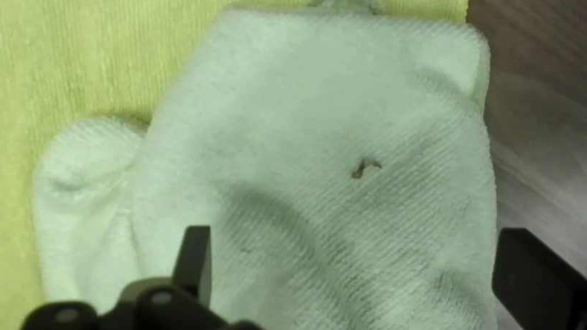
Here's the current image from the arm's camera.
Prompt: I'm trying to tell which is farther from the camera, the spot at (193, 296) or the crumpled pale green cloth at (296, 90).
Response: The crumpled pale green cloth at (296, 90)

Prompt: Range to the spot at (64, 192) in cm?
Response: Roughly 20 cm

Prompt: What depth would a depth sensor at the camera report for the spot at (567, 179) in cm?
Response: Roughly 25 cm

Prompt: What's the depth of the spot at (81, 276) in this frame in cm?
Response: Roughly 20 cm

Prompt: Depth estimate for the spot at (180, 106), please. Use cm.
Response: Roughly 19 cm

